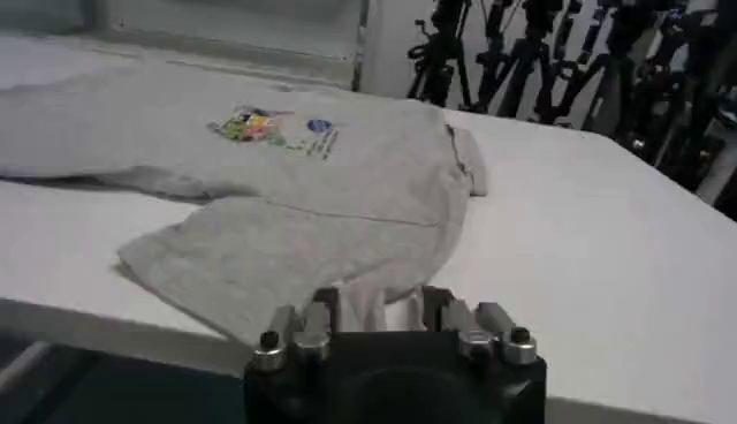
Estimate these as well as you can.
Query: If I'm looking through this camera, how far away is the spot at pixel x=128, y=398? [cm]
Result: 78.9
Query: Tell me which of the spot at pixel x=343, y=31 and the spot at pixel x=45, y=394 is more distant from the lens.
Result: spot at pixel x=343, y=31
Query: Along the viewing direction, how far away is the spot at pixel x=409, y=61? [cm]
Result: 148.4
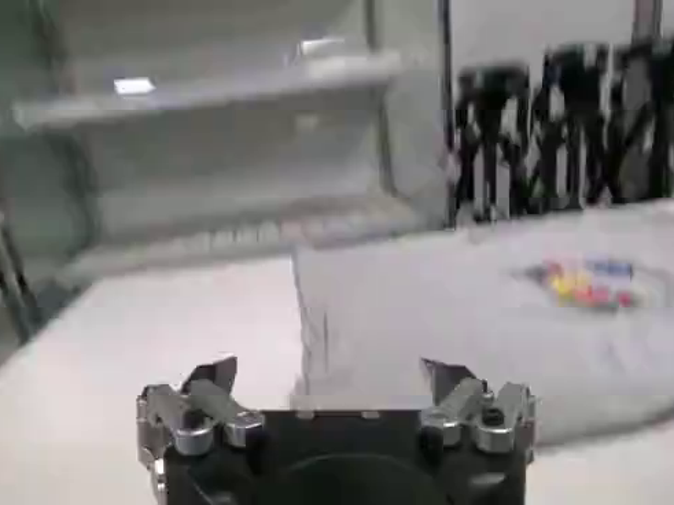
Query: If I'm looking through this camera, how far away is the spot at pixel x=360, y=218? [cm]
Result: 117.7
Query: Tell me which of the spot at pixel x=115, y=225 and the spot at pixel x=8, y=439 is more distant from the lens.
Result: spot at pixel x=115, y=225
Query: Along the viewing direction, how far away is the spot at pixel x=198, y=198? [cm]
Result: 138.9
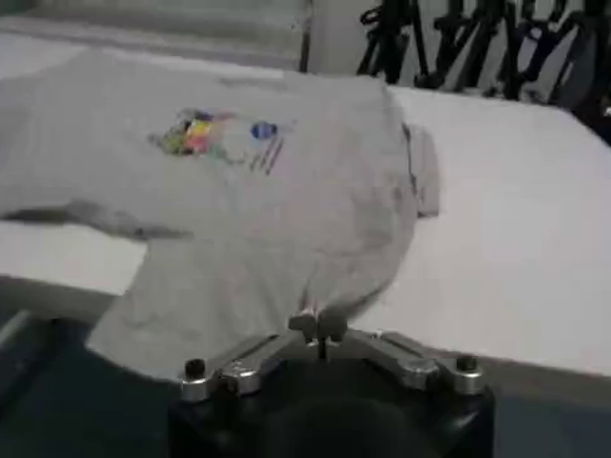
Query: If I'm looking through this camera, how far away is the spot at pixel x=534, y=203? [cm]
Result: 42.9
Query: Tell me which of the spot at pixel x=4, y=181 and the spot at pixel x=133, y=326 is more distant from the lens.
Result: spot at pixel x=4, y=181
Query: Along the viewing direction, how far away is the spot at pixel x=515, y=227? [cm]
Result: 38.6
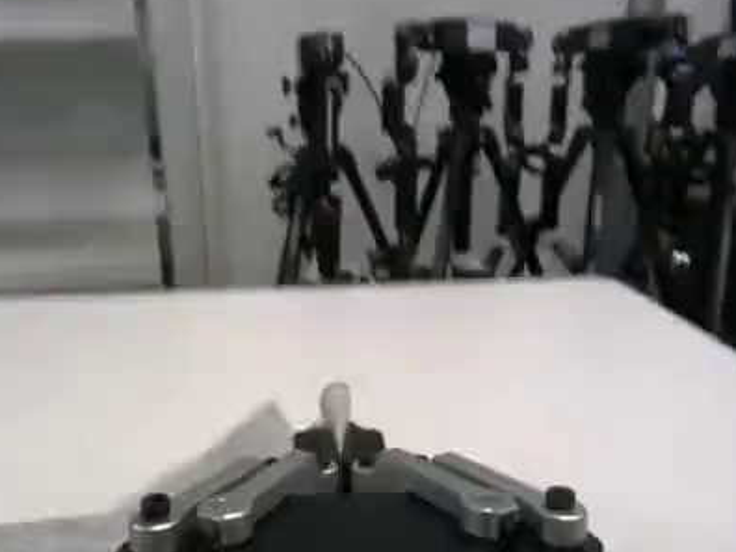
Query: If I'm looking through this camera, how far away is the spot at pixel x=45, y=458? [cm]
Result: 31.3
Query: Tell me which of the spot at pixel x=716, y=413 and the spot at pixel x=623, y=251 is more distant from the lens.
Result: spot at pixel x=623, y=251
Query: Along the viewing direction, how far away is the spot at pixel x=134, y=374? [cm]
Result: 41.0
